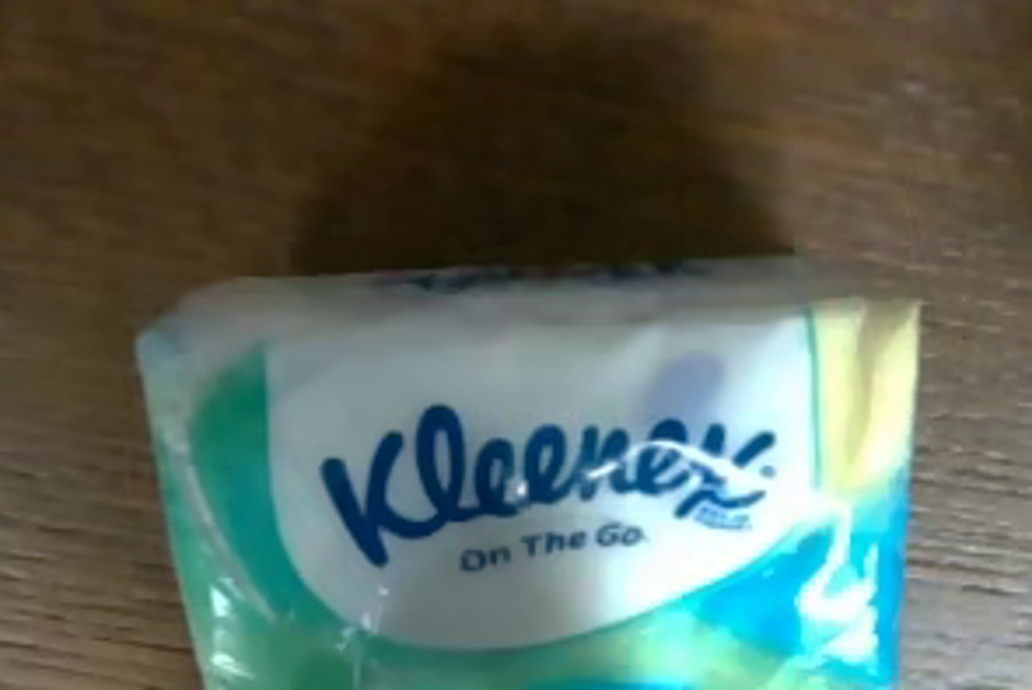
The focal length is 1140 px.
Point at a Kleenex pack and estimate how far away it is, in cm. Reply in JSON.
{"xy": [540, 488], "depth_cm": 7.7}
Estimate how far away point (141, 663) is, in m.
0.111
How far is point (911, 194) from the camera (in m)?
0.097
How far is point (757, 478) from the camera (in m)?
0.080
